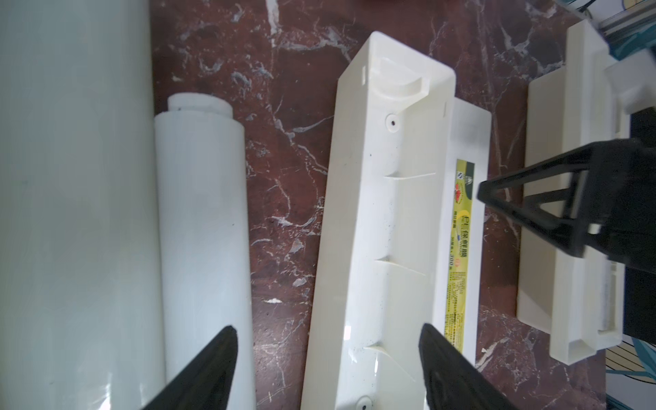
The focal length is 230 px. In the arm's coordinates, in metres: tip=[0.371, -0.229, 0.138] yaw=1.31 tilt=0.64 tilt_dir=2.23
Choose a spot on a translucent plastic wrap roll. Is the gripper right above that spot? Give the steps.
Translucent plastic wrap roll: at (83, 345)
Where the gripper would land: (271, 267)
Gap right in the picture ≈ -0.104 m
Gap up in the picture ≈ -0.014 m
Picture right, in the arm's axes = (cos(yaw), sin(yaw)) = (cos(1.31), sin(1.31)) = (0.258, 0.966)
Picture up, in the arm's axes = (-sin(yaw), cos(yaw)) = (-0.966, 0.258)
Move = gap right × picture right + gap up × picture up = -0.104 × (0.258, 0.966) + (-0.014) × (-0.966, 0.258) = (-0.013, -0.104) m
New position = tip + move = (0.371, -0.229) + (-0.013, -0.104) = (0.358, -0.333) m
Distance to move = √((-0.013)² + (-0.104)²) = 0.105 m
Lined up (within 0.02 m)? 0.105 ≥ 0.02, so no
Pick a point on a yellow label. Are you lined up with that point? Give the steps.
Yellow label: at (459, 248)
Where the gripper would land: (271, 267)
Gap right in the picture ≈ 0.199 m
Gap up in the picture ≈ 0.008 m
Picture right, in the arm's axes = (cos(yaw), sin(yaw)) = (cos(1.31), sin(1.31)) = (0.258, 0.966)
Picture up, in the arm's axes = (-sin(yaw), cos(yaw)) = (-0.966, 0.258)
Move = gap right × picture right + gap up × picture up = 0.199 × (0.258, 0.966) + 0.008 × (-0.966, 0.258) = (0.044, 0.194) m
New position = tip + move = (0.371, -0.229) + (0.044, 0.194) = (0.415, -0.035) m
Distance to move = √(0.044² + 0.194²) = 0.199 m
Lined up (within 0.02 m)? 0.199 ≥ 0.02, so no
